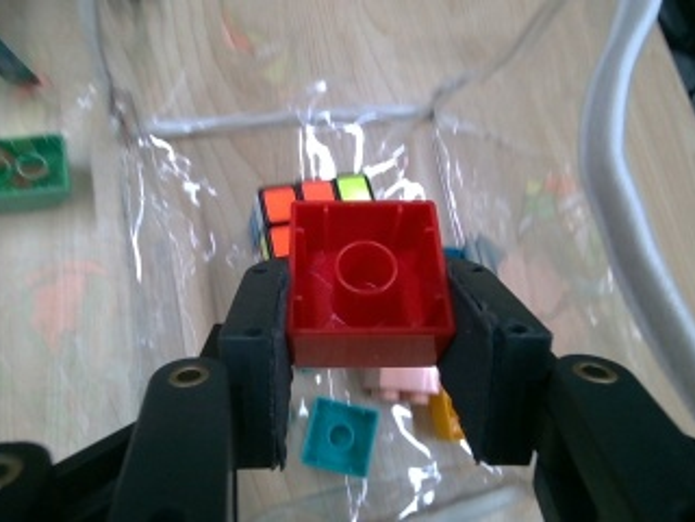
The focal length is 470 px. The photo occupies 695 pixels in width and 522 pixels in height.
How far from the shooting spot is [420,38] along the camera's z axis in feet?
1.11

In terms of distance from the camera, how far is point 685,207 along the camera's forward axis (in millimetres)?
356

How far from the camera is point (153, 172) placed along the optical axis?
26.3cm

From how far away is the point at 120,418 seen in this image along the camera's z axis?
0.740 feet

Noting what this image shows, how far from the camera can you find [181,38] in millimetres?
293

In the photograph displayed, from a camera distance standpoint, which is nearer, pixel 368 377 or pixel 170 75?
pixel 368 377

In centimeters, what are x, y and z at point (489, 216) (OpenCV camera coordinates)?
(9.2, -2.9, 31.1)

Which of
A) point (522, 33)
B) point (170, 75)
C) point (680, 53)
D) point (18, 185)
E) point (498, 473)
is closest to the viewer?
point (18, 185)

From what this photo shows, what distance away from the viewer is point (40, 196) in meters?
0.23

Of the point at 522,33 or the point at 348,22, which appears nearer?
the point at 348,22

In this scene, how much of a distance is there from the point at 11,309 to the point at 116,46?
0.17m

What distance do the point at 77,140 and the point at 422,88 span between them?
221 mm

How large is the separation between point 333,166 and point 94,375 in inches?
6.96

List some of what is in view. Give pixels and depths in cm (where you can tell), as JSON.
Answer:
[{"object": "pink brick", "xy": [405, 383], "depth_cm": 23.4}, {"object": "red brick", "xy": [365, 286]}]

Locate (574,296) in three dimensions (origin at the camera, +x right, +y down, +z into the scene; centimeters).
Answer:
(14.6, 2.3, 31.0)

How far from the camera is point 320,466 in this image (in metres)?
0.22

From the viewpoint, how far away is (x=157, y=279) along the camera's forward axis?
0.25m

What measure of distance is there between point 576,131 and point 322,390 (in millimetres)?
261
